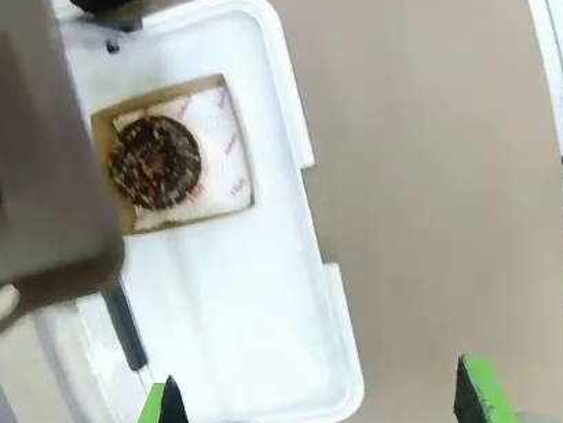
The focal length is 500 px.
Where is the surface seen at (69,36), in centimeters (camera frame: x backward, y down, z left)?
(-44.5, -17.6, 20.8)

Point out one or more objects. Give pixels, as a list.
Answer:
- tray [2,105]

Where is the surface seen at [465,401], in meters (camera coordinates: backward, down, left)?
(-0.122, 0.051, -0.050)

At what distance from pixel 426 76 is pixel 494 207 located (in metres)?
0.15

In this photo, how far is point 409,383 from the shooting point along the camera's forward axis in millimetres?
529

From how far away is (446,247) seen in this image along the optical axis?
50.7cm

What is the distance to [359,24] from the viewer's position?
1.545ft

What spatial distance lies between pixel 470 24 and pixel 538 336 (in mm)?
360

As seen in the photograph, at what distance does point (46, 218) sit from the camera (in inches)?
11.25

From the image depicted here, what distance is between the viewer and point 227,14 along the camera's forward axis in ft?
1.46

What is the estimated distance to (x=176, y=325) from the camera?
49.0cm

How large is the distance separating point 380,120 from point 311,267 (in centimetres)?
16.1

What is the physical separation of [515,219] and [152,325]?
40.0cm

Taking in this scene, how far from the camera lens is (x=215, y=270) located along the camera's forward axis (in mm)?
483

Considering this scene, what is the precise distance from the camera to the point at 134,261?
0.48 meters
